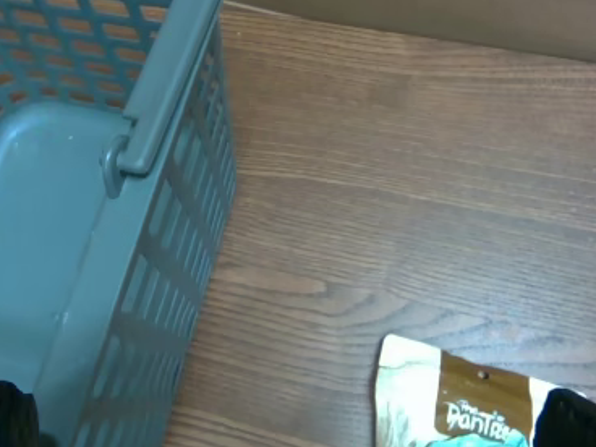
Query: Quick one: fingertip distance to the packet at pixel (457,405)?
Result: From the end effector fingertips to the packet at pixel (457,405) it is 31.7 cm.
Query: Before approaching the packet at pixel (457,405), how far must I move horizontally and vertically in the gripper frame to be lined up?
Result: The in-plane displacement from the gripper axis to the packet at pixel (457,405) amounts to 12.7 cm right and 20.3 cm down.
